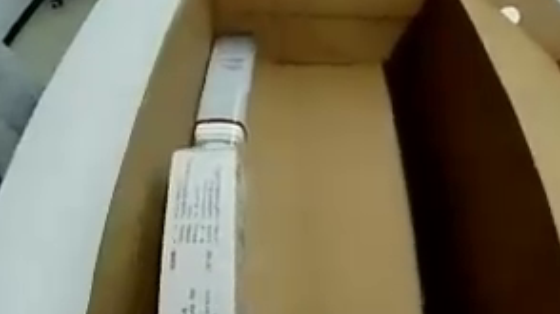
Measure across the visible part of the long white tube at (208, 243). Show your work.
Real span ≈ 2.9 cm
Edges: (162, 242), (241, 244)
Span in the image = √((241 − 162)² + (244 − 242)²) = 79 px
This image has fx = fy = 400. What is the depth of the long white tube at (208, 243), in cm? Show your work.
Distance from the camera = focal length × real span ÷ span in the image = 400 × 2.9 ÷ 79 = 14.7 cm
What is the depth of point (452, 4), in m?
0.207
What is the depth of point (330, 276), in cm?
19.7
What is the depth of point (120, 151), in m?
0.246
